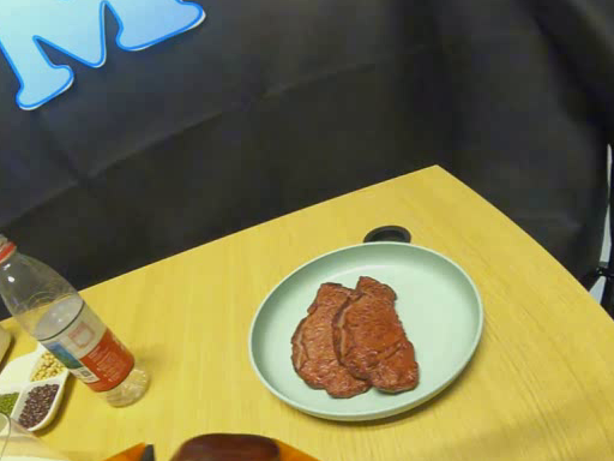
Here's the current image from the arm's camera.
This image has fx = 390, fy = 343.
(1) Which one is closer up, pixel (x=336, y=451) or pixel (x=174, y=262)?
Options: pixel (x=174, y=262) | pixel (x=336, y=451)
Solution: pixel (x=336, y=451)
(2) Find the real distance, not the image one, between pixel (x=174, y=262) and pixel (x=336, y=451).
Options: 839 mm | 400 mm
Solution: 400 mm
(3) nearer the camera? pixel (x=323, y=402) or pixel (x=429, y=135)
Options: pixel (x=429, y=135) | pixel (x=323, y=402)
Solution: pixel (x=323, y=402)
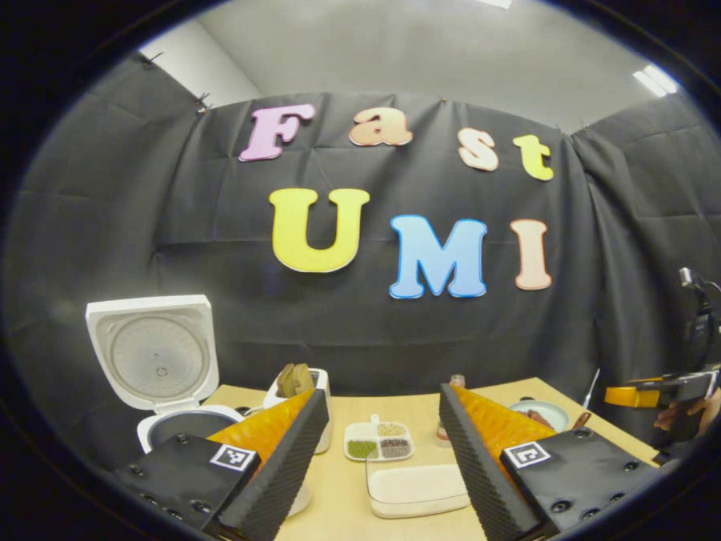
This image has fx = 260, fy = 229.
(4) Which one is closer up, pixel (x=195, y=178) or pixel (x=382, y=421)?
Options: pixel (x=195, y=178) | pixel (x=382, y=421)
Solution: pixel (x=382, y=421)
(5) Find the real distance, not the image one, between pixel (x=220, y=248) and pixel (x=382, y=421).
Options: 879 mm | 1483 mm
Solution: 879 mm
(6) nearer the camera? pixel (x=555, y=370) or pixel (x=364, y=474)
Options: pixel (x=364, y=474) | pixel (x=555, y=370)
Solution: pixel (x=364, y=474)
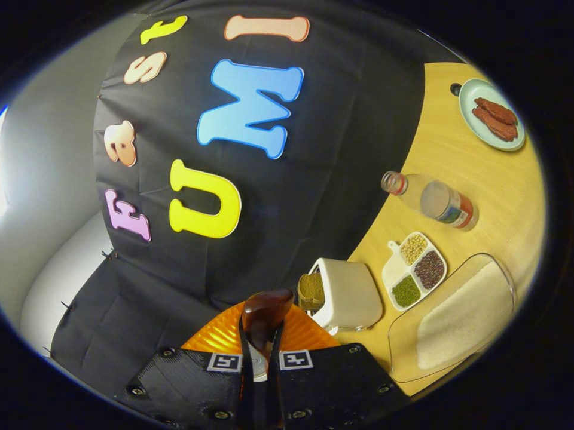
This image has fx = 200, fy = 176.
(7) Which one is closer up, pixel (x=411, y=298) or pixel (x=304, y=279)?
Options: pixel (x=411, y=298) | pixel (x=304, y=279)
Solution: pixel (x=411, y=298)
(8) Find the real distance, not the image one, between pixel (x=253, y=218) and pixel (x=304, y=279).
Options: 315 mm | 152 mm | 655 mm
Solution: 315 mm
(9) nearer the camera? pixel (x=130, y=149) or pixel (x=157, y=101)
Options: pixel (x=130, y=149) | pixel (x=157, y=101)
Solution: pixel (x=157, y=101)
